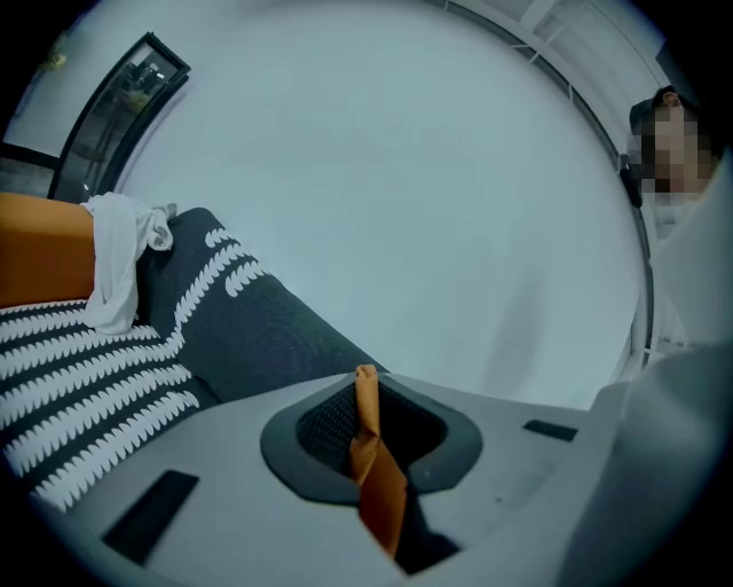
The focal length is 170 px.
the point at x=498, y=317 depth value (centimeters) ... 43
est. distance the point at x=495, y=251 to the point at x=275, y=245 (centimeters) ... 59
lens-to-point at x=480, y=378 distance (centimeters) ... 44
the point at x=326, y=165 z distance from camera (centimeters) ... 38
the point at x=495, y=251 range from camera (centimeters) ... 41
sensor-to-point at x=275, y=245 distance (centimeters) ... 39
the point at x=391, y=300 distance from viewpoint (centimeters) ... 41
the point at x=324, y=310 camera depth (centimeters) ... 41
